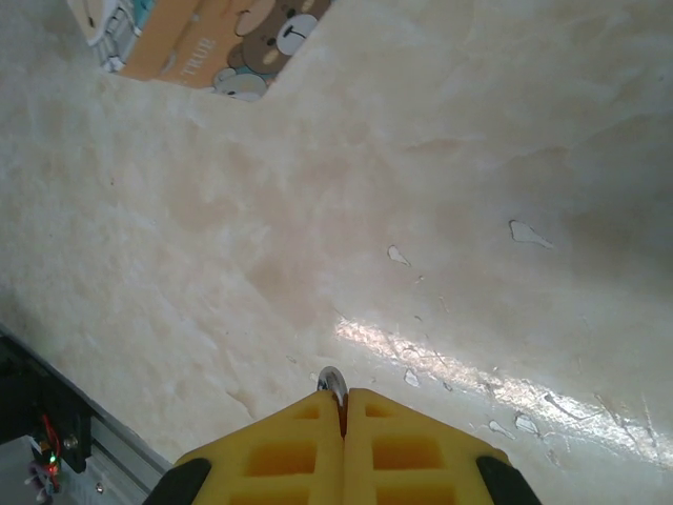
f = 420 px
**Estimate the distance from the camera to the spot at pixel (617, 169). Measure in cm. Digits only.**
13.0

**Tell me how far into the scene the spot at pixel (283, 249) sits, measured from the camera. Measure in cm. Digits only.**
21.4

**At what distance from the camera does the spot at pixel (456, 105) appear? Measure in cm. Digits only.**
15.6

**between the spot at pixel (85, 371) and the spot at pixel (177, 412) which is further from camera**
spot at pixel (85, 371)

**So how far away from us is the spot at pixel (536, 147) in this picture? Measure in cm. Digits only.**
14.2

